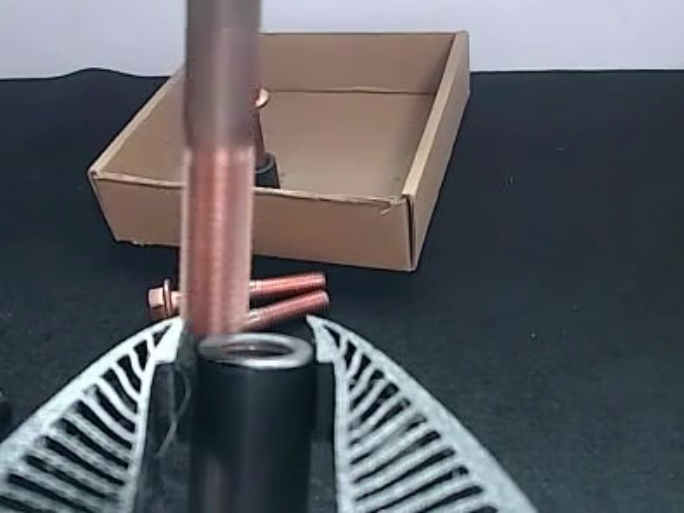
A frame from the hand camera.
Along the viewing direction, how far away is the spot at pixel (444, 196)? Give it in inches. Tell me briefly.
The spot at pixel (444, 196) lies at roughly 15.0 inches from the camera.
Would you say the spot at pixel (329, 160) sits under 30 inches away from the camera? Yes or no?
yes
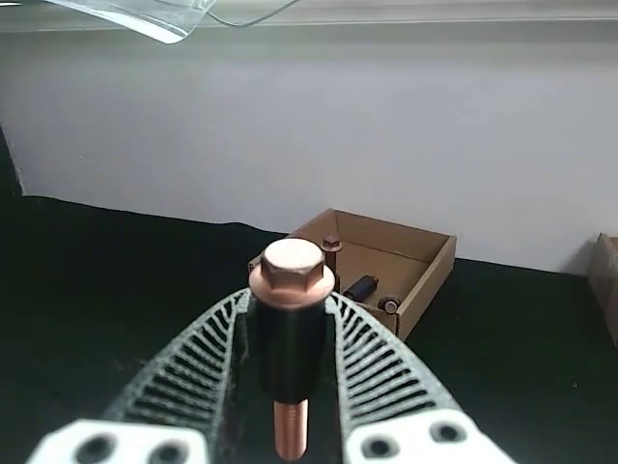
Along the viewing direction, how far away is the spot at pixel (214, 204)? Give it in inches. Tell me briefly.
The spot at pixel (214, 204) lies at roughly 23.7 inches from the camera.
Would you say the spot at pixel (18, 332) sits under 25 inches away from the camera? Yes or no?
yes
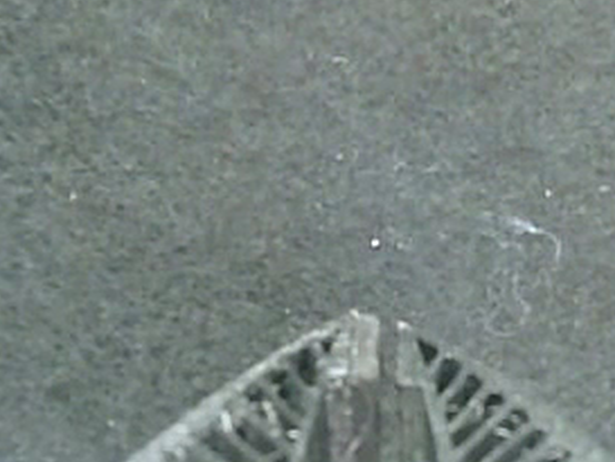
Along the viewing direction, how far away is the spot at pixel (82, 93)? Give it in inches. Tell me briefly.
The spot at pixel (82, 93) lies at roughly 5.7 inches from the camera.
Would you say the spot at pixel (194, 354) sits under 13 inches away from the camera? Yes or no?
yes
